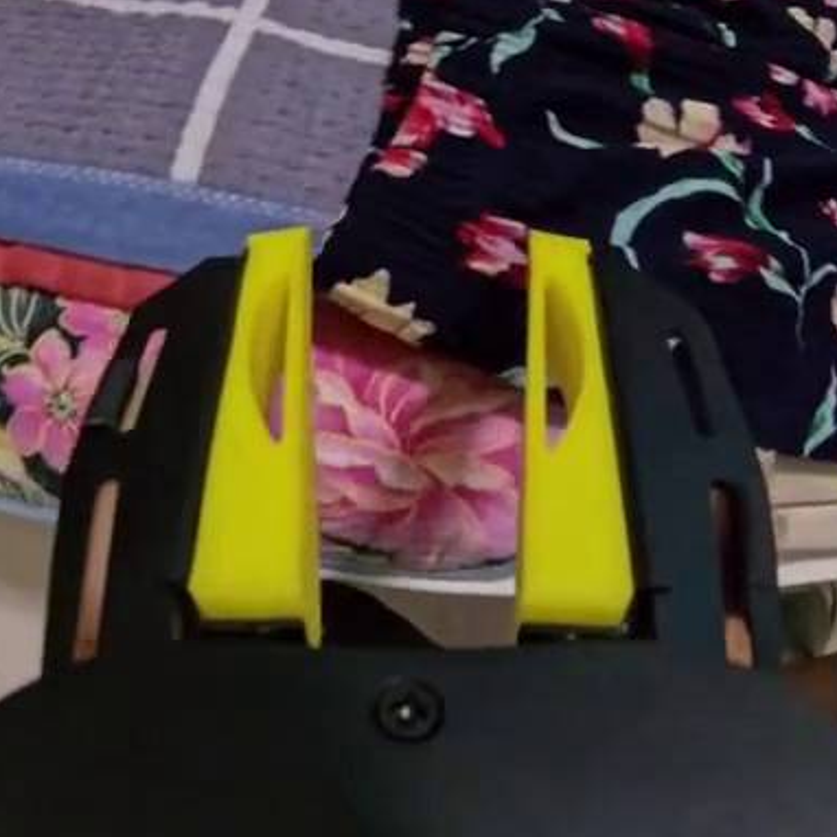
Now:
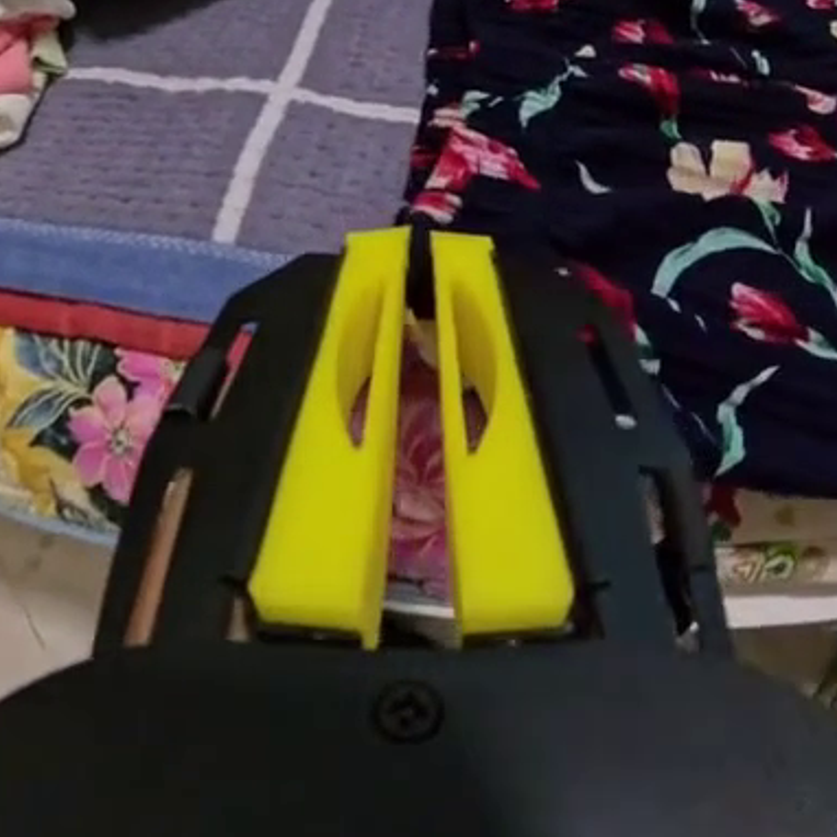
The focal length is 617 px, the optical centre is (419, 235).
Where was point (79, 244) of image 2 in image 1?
[15, 177]
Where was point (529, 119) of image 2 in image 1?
[501, 64]
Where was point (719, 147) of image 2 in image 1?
[689, 106]
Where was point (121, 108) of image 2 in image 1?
[63, 28]
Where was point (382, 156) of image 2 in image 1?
[355, 97]
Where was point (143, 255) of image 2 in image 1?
[89, 191]
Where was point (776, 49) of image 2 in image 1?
[741, 24]
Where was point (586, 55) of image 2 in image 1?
[561, 1]
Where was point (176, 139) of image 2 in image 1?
[126, 65]
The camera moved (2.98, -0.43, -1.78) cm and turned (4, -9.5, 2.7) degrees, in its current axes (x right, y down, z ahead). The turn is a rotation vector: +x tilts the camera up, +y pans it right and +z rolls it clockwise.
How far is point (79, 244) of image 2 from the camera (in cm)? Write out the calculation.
Match in image 1: (15, 177)
Lens distortion: too large to triangulate
Estimated depth ~ 24.5 cm
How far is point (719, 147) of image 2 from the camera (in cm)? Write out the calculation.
Match in image 1: (689, 106)
Lens distortion: too large to triangulate
Estimated depth ~ 28.2 cm
